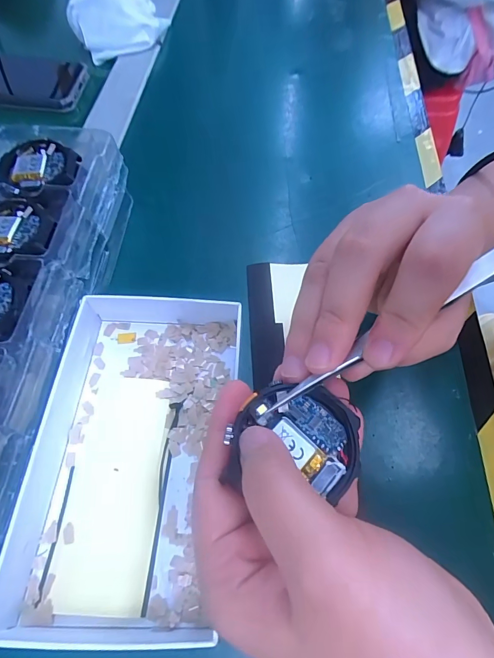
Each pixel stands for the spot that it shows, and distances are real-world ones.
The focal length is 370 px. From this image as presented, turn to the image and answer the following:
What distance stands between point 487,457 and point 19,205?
1.104 feet

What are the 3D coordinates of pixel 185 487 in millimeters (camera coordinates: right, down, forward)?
(-33, 89, 200)

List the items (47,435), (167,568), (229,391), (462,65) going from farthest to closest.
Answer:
1. (462,65)
2. (47,435)
3. (167,568)
4. (229,391)

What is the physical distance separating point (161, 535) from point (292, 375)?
117mm

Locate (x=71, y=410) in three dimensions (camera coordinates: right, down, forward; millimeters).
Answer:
(-103, 50, 223)

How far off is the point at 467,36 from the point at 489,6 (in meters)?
0.059

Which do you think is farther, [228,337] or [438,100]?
[438,100]

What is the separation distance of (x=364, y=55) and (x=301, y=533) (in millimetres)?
575

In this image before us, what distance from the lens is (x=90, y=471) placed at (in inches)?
7.95

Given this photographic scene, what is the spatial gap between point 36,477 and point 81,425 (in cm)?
3.4

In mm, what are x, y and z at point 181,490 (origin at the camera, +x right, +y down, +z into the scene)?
(-36, 90, 199)

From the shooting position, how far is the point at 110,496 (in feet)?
0.635

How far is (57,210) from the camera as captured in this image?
26.1cm

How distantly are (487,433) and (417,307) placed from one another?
14.7 cm

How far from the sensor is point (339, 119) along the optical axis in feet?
1.785

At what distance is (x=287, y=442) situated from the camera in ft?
0.447

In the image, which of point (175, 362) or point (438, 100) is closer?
point (175, 362)

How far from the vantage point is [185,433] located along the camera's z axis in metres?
0.215

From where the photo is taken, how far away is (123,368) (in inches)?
9.41

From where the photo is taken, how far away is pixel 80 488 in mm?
198

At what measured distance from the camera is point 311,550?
0.091m

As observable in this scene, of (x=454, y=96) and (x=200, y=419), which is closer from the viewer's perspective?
(x=200, y=419)

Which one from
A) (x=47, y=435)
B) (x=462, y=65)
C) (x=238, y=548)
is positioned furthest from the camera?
(x=462, y=65)
